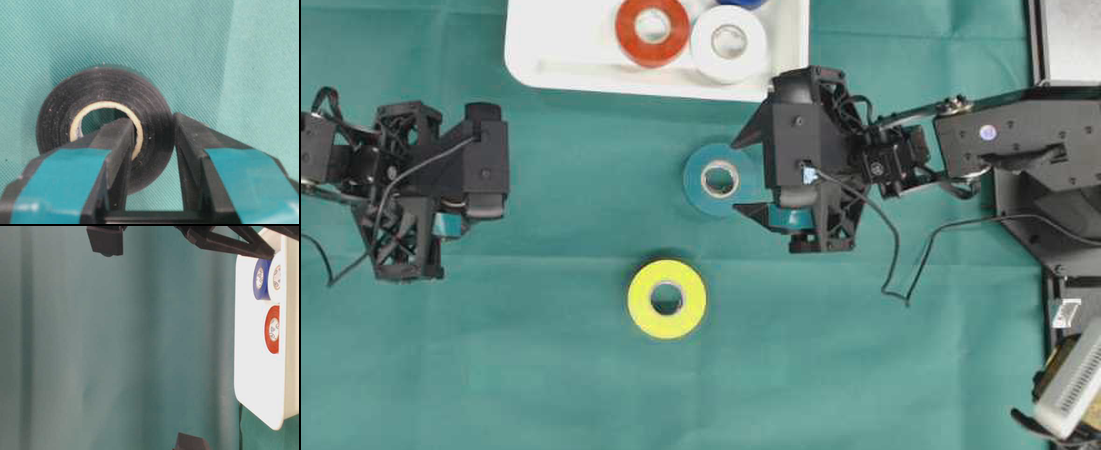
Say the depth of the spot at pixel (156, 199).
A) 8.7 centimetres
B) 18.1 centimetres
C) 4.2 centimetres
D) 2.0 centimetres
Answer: B
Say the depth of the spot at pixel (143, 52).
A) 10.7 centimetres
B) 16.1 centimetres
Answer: B
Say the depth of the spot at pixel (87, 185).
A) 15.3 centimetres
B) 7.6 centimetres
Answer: B
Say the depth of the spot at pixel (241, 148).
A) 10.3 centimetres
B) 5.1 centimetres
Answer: A
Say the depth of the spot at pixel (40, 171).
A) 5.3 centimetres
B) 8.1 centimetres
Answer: B
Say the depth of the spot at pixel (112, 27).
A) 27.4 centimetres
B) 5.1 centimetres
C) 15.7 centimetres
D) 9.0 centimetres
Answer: C
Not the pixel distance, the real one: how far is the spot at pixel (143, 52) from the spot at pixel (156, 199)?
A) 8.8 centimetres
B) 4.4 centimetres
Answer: A
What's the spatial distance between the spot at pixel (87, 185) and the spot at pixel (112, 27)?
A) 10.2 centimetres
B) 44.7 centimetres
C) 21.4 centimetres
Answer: A
